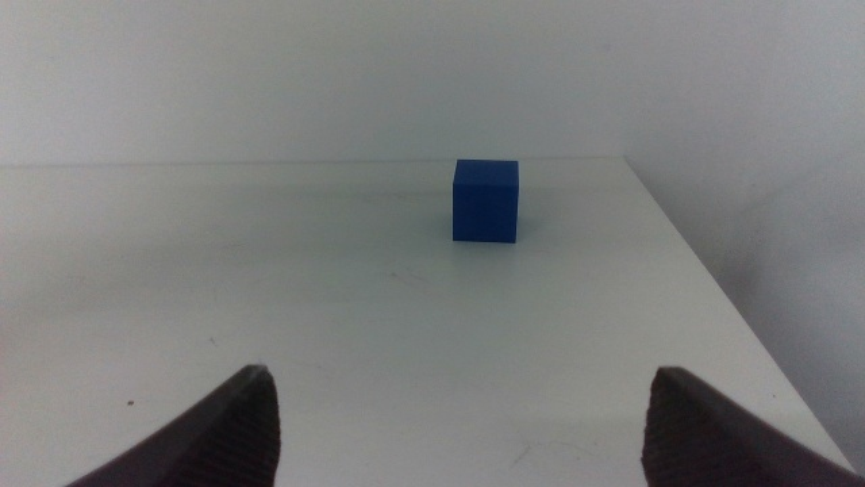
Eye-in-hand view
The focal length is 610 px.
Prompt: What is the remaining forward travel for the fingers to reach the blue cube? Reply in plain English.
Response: Along the gripper's pointing direction, the blue cube lies ahead of the fingertips by 36.3 centimetres.

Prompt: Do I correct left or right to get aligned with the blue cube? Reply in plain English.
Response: The blue cube lies to the gripper's right.

